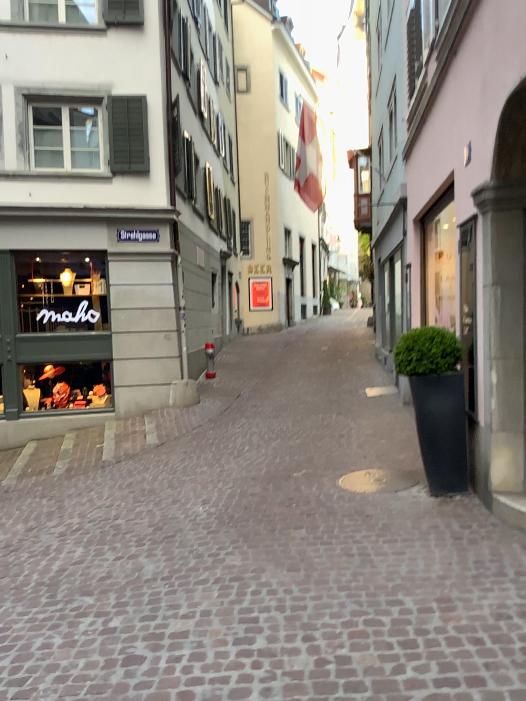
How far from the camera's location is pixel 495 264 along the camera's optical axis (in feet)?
13.8

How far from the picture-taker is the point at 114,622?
306 cm

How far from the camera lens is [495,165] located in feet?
13.5

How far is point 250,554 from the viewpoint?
12.4 ft

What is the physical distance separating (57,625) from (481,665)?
2058 millimetres

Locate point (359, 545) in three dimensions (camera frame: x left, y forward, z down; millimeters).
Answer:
(-597, 3753, 1217)

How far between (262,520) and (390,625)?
5.85 feet

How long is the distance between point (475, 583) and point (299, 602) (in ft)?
3.00

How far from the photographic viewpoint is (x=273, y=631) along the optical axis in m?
2.79

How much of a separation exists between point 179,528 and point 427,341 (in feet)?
7.94

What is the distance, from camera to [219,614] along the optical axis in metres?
3.01

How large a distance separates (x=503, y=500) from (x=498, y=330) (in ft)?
3.86

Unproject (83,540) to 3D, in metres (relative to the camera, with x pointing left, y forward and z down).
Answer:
(1.32, 4.42, 1.39)

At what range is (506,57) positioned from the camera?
4621mm

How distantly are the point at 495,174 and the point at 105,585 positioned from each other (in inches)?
145

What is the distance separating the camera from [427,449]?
4.76 meters

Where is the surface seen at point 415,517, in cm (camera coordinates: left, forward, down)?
(-106, 419, 116)

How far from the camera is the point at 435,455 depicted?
475 centimetres
